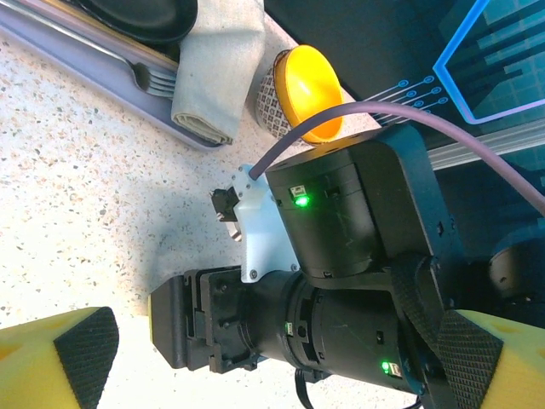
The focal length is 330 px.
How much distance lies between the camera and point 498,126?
2.285 ft

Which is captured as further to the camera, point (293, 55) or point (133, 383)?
point (293, 55)

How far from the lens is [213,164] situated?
34.9 centimetres

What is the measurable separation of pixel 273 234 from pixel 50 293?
15.7 cm

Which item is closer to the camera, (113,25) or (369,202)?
(369,202)

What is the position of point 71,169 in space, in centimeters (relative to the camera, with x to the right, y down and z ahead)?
(-15.1, -2.6, 24.7)

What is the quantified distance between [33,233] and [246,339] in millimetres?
160

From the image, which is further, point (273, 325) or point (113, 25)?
point (113, 25)

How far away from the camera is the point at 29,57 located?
241mm

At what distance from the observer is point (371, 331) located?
146mm

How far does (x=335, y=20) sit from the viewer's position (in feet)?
1.602

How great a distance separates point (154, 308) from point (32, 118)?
0.161 m

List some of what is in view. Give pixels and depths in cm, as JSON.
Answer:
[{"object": "fork", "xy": [154, 78], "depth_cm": 30.5}, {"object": "purple tray", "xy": [103, 81], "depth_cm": 27.3}]

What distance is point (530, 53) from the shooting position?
519 millimetres

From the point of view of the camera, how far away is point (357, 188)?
0.432ft

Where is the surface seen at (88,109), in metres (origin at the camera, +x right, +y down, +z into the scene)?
(-0.148, -0.076, 0.264)

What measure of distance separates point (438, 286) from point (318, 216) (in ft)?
0.170

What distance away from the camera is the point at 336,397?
1.394 feet
